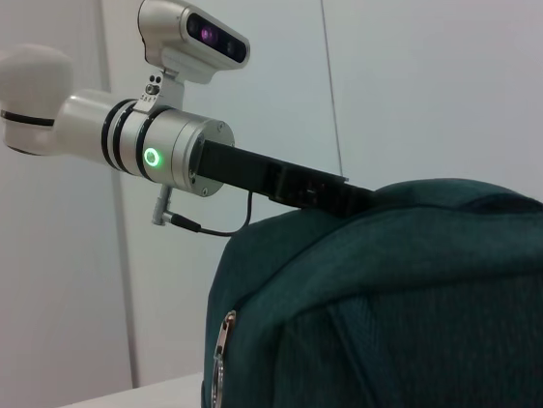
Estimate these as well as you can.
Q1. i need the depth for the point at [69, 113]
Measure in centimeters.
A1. 45.7

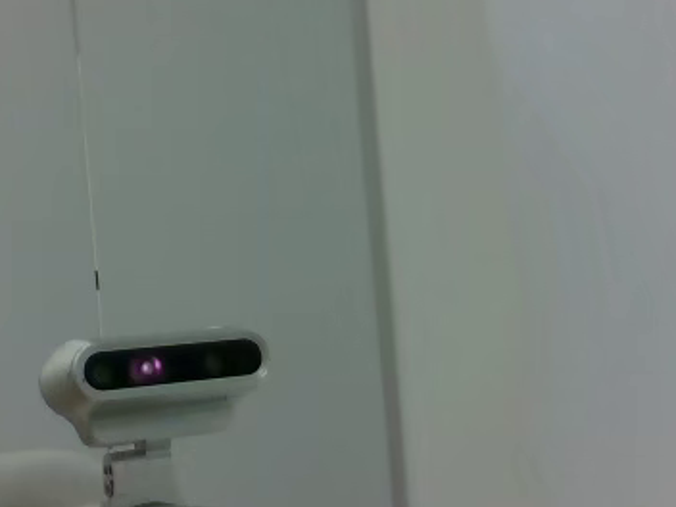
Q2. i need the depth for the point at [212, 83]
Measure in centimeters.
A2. 146.9

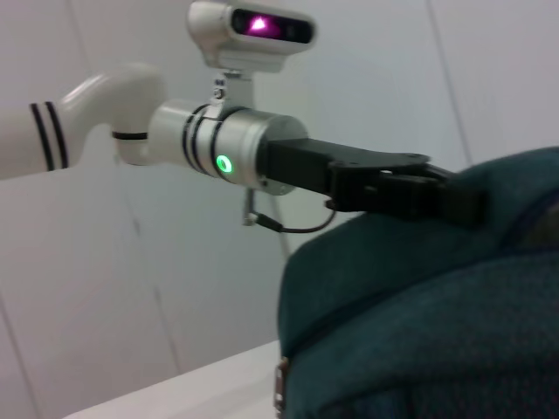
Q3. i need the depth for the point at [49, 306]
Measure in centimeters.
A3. 132.5

